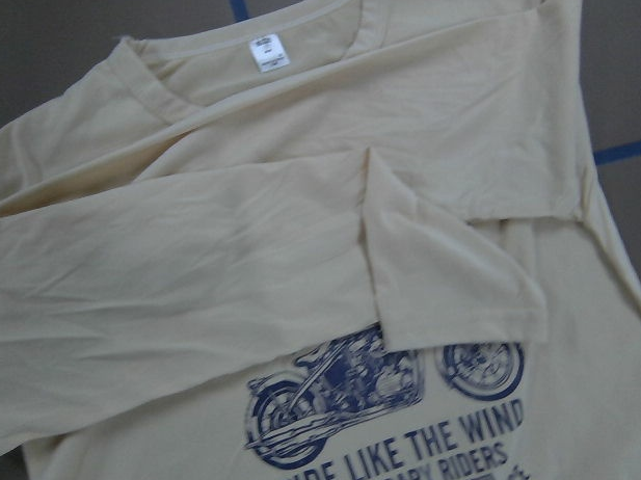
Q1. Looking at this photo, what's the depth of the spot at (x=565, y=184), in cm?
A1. 32.3 centimeters.

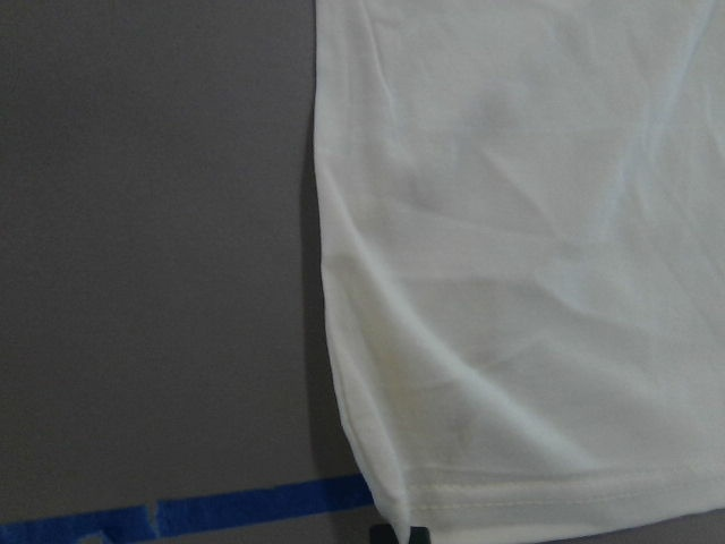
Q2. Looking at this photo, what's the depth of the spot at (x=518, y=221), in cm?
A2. 18.3 centimeters.

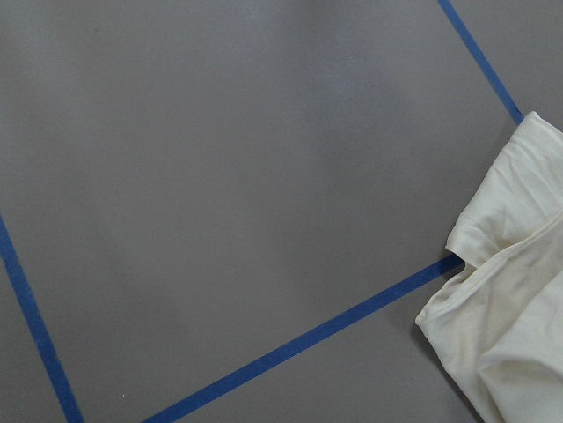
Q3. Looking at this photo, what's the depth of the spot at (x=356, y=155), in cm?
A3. 32.0 centimeters.

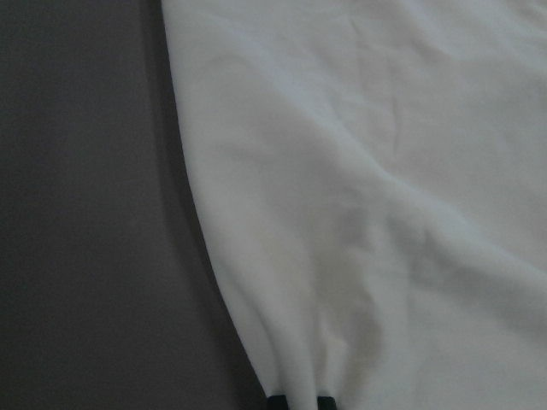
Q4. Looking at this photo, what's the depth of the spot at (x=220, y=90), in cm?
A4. 16.6 centimeters.

